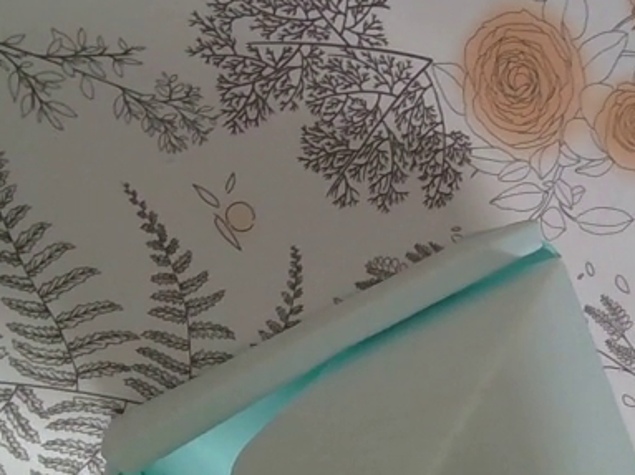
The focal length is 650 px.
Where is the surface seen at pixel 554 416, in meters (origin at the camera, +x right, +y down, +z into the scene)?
(0.043, 0.033, 0.114)

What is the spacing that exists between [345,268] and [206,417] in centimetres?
5.5

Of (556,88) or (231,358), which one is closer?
(231,358)

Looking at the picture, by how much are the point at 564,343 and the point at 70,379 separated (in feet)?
0.364

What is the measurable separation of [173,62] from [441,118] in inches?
2.83

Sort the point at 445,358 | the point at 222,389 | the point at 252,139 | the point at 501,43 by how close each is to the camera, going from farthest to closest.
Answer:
1. the point at 501,43
2. the point at 252,139
3. the point at 222,389
4. the point at 445,358

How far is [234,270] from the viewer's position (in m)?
0.162

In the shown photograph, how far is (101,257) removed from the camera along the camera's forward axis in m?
0.153

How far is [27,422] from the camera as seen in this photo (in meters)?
0.147

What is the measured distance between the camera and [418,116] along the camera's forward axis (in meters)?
0.178

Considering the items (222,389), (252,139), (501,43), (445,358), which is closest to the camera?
(445,358)

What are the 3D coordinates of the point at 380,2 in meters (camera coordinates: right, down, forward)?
(0.017, -0.062, 0.176)

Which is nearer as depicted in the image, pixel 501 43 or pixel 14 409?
pixel 14 409

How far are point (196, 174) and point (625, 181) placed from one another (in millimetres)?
129

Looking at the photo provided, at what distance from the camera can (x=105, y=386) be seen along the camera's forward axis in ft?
0.498

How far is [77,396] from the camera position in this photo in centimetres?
15.0

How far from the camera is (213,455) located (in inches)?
5.67

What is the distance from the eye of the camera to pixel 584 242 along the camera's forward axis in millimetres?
192

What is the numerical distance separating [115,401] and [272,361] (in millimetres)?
40

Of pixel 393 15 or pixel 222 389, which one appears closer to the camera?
pixel 222 389

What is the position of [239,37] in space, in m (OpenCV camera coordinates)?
(-0.019, -0.049, 0.165)

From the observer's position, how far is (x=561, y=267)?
13.7 centimetres
